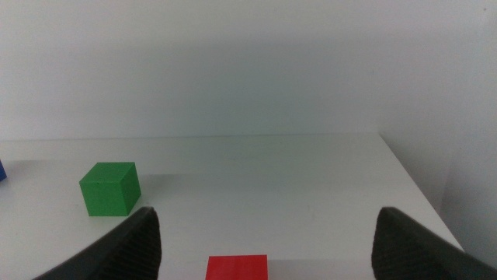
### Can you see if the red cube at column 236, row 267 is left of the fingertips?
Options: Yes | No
Yes

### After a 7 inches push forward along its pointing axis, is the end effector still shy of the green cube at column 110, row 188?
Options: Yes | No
Yes

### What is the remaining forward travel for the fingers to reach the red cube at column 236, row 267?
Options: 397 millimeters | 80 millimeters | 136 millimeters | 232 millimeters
136 millimeters

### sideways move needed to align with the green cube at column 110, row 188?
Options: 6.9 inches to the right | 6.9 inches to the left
6.9 inches to the left

